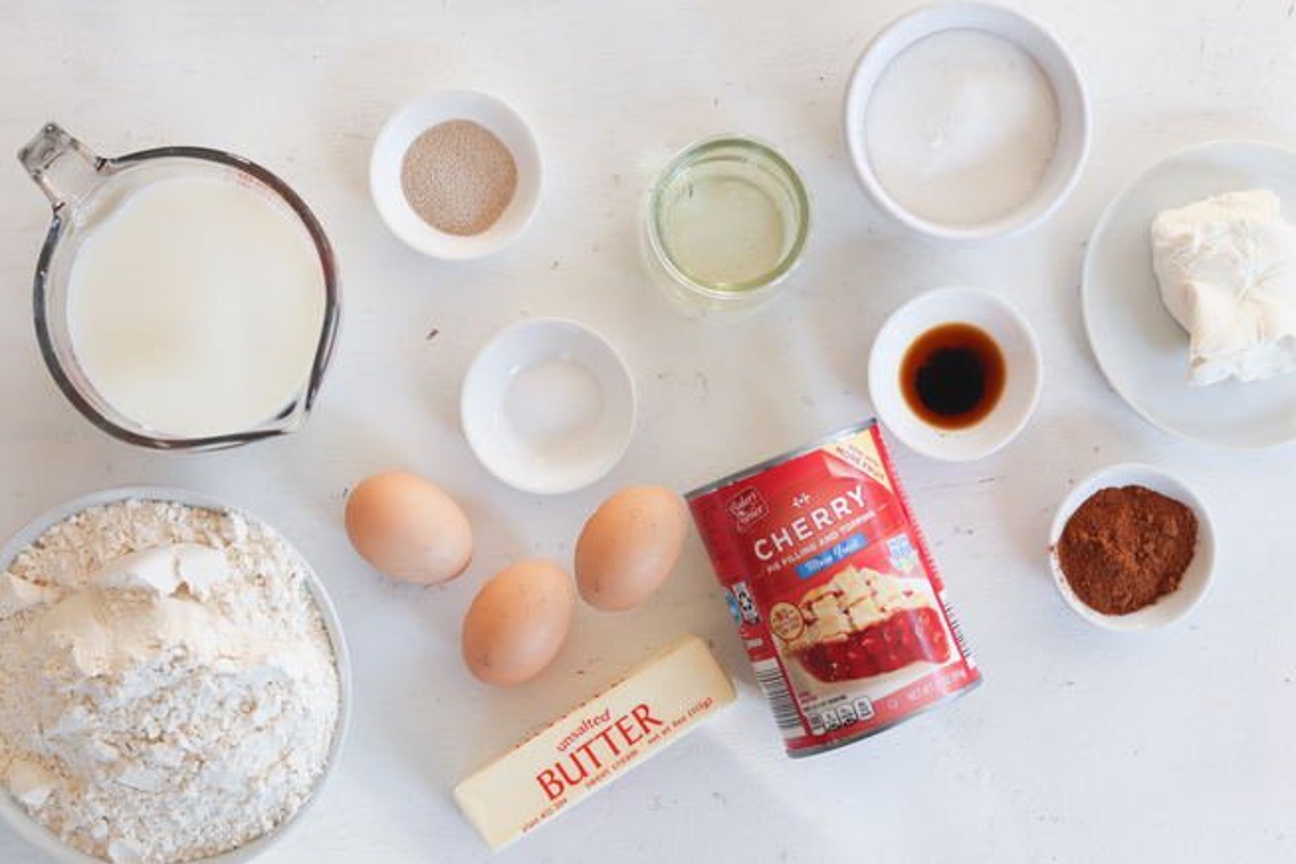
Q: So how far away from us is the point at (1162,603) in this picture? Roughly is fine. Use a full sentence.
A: The picture puts the point at (1162,603) at a depth of 56 cm.
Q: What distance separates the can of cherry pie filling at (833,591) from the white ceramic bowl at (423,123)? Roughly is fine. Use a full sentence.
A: Measured in 3D, the distance from the can of cherry pie filling at (833,591) to the white ceramic bowl at (423,123) is 26 cm.
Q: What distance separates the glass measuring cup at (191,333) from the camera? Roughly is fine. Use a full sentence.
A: From the viewpoint of this photo, the glass measuring cup at (191,333) is 50 cm away.
